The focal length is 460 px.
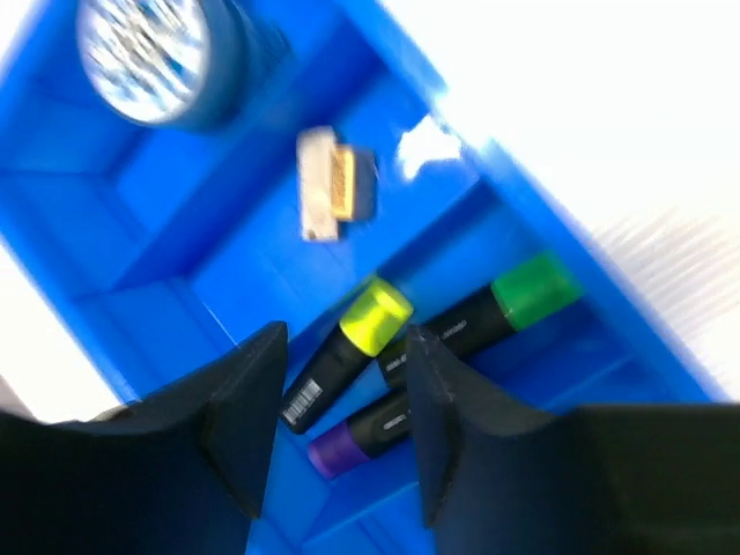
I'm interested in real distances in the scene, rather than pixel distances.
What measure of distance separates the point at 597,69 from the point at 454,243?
9.9cm

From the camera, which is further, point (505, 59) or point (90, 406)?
point (90, 406)

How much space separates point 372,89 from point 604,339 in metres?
0.159

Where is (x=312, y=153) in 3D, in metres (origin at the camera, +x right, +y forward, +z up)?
(-0.025, 0.230, 0.065)

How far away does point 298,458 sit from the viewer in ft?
0.859

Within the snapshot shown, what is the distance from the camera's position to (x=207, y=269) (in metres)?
0.279

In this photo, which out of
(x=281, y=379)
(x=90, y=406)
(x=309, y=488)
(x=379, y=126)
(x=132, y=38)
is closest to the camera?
(x=281, y=379)

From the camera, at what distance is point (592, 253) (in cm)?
13.8

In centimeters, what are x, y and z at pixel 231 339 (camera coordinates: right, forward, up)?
(-8.0, 28.2, -3.6)

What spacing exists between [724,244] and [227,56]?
0.747 ft

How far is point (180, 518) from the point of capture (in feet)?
0.218

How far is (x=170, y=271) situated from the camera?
26.6cm

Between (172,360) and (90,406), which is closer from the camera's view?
(172,360)

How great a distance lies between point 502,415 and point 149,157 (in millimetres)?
272

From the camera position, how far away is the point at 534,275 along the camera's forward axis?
0.676 ft

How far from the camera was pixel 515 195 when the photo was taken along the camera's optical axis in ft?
0.470

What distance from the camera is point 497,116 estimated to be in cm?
21.7

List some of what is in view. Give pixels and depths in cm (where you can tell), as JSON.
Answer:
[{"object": "whitish eraser", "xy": [327, 185], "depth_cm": 22.8}, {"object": "blue tray", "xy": [150, 231]}, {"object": "blue-and-white roll", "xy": [145, 56], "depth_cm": 18.5}]
